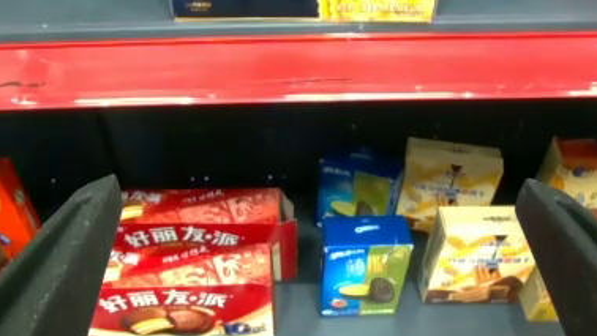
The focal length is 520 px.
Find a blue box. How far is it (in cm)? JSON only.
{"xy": [368, 242], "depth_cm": 56.8}
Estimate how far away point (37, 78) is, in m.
0.319
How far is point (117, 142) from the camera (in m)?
0.726
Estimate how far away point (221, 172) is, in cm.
77.0
